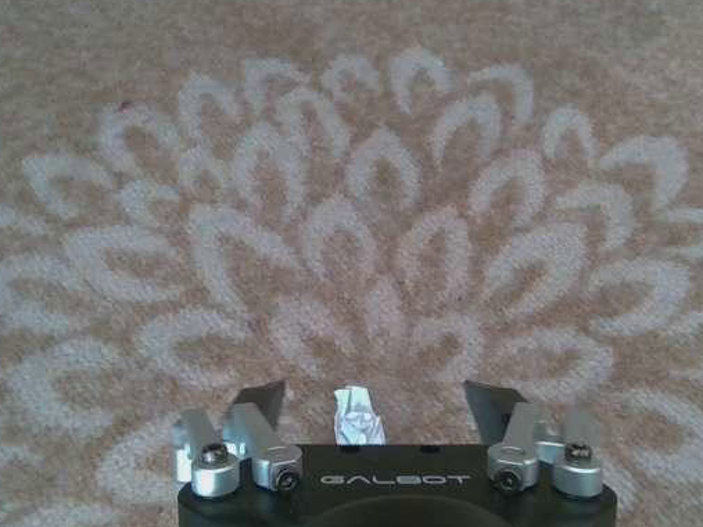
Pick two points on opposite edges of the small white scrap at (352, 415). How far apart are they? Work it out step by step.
Actual span ≈ 1.9 cm
Edge pixels: (334, 416), (377, 415)
Span in pixels = √((377 − 334)² + (416 − 415)²) = 43 px
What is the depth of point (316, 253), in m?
0.270
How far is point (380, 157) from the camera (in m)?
0.300
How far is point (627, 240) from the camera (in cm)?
28.2
